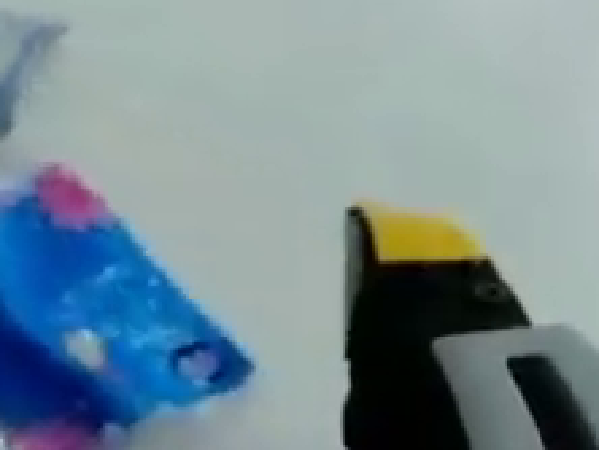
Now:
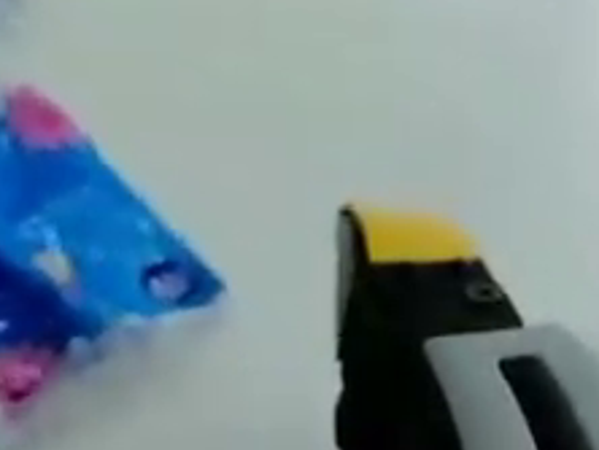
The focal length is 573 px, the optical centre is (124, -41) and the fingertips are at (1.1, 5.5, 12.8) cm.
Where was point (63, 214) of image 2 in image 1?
[93, 295]
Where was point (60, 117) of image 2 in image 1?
[90, 196]
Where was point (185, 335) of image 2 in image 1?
[218, 418]
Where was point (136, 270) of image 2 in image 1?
[166, 352]
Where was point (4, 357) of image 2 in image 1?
[36, 434]
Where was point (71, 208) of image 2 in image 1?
[101, 290]
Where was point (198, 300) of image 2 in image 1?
[229, 381]
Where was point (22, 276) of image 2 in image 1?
[55, 362]
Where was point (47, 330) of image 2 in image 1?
[80, 411]
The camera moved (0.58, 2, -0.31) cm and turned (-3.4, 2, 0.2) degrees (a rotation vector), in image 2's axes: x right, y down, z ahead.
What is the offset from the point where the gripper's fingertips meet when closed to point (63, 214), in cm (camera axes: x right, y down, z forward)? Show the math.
Same point in image 1: (93, 295)
Lens distortion: too large to triangulate
Depth by eye ≈ 20.0 cm
Right of the camera ≈ -2.3 cm
Down from the camera ≈ 9.6 cm
From the fingertips = (right, down, depth) − fingertips = (-2.3, 9.6, 20.0) − (1.1, 5.5, 12.8) = (-3.4, 4.1, 7.2) cm
Would closing now pinch that exact spot? no
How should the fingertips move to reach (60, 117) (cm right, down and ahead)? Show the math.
Same point in image 1: (90, 196)
Lens distortion: too large to triangulate
Depth by eye ≈ 24.1 cm
Right of the camera ≈ -2.8 cm
Down from the camera ≈ 6.9 cm
From the fingertips = (right, down, depth) − fingertips = (-2.8, 6.9, 24.1) − (1.1, 5.5, 12.8) = (-3.9, 1.4, 11.3) cm
Would closing now pinch that exact spot? no
